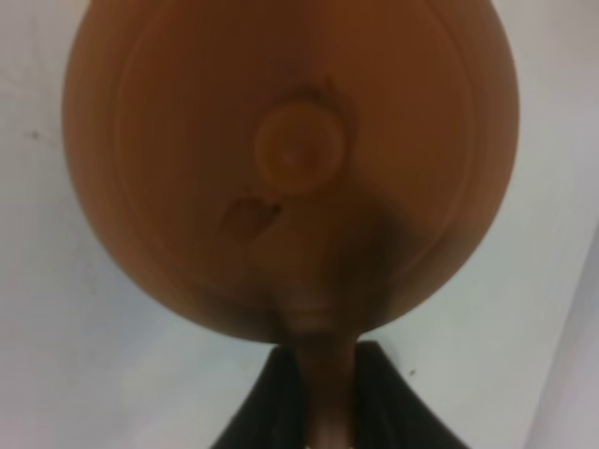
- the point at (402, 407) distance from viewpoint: 9 cm
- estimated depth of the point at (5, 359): 20 cm
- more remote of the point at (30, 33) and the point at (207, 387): the point at (207, 387)
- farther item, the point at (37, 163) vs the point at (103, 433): the point at (103, 433)
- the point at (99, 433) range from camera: 24 cm
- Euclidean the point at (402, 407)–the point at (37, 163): 14 cm
